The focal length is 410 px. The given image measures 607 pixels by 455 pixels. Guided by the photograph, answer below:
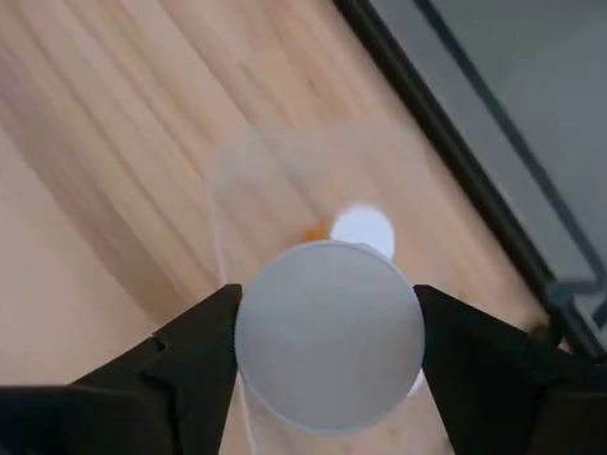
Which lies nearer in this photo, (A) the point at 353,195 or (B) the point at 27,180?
(B) the point at 27,180

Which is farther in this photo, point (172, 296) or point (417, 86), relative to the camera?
point (417, 86)

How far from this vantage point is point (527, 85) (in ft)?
3.431

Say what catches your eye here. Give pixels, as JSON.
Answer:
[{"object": "clear bin", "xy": [269, 164]}]

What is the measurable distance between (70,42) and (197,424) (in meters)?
0.309

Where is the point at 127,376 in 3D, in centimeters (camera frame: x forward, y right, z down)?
(5.9, -2.6, 2.2)

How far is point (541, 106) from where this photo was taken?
105.4 centimetres

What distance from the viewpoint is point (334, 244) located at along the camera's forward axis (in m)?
0.103

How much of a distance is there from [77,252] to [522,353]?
0.273 m

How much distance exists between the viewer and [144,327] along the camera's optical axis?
0.275m

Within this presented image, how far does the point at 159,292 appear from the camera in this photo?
282 mm

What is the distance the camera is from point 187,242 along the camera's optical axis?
29.3 centimetres

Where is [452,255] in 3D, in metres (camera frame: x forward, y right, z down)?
(0.366, 0.131, 0.025)

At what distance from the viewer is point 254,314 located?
9.9 centimetres

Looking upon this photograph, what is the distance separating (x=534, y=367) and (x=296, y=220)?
26.2cm

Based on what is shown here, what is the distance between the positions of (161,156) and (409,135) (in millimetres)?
212

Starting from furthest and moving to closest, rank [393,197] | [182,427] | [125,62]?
[393,197]
[125,62]
[182,427]

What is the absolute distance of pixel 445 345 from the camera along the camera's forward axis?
0.288ft
